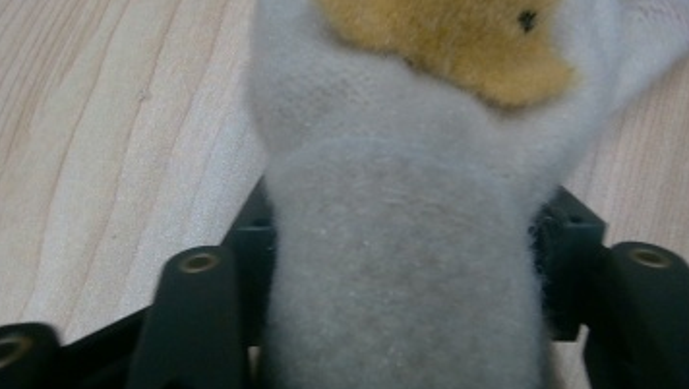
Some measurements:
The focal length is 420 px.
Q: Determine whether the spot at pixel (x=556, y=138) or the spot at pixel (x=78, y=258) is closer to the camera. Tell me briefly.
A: The spot at pixel (x=556, y=138) sits closer.
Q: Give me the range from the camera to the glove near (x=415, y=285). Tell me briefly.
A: The camera is 61 mm from the glove near (x=415, y=285).
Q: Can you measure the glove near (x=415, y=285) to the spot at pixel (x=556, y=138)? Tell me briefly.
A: About 44 mm apart.
